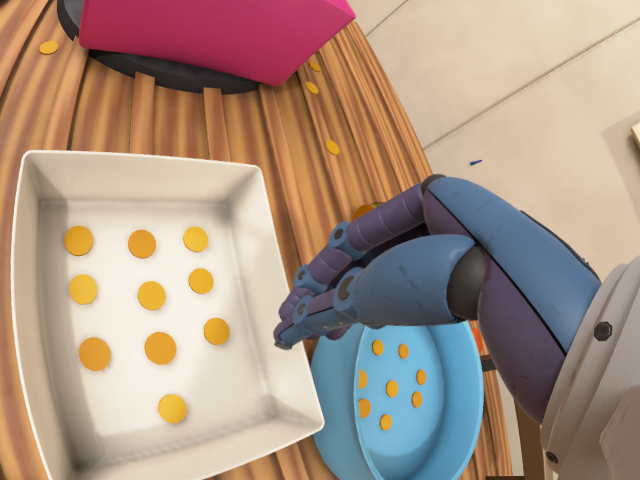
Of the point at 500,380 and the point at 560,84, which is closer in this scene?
the point at 560,84

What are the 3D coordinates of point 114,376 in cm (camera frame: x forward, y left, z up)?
(26.4, 21.8, -14.5)

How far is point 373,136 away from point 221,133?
0.47 metres

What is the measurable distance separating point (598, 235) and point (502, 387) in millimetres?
706

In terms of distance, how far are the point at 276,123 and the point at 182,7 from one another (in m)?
0.29

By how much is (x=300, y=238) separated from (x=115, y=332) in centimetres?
31.4

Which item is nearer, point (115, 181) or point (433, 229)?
point (433, 229)

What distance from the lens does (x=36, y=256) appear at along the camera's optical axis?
243mm

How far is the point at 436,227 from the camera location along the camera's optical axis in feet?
0.35

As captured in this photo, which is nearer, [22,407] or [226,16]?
[22,407]

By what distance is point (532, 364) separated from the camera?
0.06 metres

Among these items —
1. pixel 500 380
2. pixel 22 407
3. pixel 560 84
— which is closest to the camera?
pixel 22 407

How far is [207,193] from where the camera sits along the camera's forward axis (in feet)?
1.29

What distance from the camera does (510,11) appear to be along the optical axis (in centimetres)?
92.3

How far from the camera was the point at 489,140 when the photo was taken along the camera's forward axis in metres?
1.09

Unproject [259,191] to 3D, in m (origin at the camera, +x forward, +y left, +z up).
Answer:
(0.379, 0.074, 0.059)

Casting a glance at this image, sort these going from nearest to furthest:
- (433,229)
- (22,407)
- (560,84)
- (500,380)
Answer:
(433,229) < (22,407) < (560,84) < (500,380)

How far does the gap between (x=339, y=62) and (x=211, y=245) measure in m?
0.78

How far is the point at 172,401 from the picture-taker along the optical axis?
0.29m

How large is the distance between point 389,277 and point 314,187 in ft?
1.68

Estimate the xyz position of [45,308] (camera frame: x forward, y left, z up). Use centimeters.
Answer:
(23.9, 28.9, -7.2)

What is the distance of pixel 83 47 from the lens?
1.091 feet

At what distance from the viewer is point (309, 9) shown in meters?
0.41
